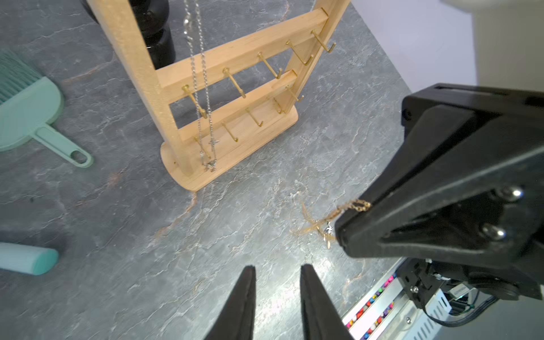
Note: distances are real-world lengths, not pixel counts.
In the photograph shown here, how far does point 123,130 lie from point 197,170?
0.429ft

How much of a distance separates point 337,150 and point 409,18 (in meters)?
0.426

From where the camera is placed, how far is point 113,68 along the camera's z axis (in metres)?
0.323

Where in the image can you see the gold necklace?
[324, 223]

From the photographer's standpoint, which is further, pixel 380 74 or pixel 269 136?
pixel 380 74

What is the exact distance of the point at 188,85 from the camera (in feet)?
0.520

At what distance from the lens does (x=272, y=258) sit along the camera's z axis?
11.97 inches

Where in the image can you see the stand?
(236, 56)

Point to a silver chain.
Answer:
(206,88)

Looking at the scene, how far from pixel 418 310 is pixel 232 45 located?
490 mm

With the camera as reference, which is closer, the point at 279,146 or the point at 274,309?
the point at 274,309

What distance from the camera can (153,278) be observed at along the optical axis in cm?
25.6

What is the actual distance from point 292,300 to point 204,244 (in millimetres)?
158

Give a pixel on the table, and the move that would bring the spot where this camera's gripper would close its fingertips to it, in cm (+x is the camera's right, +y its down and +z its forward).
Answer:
(206, 235), offset (-10.2, 4.6, 19.3)

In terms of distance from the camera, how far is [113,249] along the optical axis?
25.4 centimetres

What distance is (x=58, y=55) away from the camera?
0.305 meters

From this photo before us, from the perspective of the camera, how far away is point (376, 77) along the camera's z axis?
50.6 cm

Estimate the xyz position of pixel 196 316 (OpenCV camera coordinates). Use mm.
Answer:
(-105, 187, 257)

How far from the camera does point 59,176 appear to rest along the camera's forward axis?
26.0 cm

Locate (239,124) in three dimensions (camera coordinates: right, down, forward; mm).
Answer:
(-62, -71, 340)

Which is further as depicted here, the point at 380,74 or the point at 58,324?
the point at 380,74
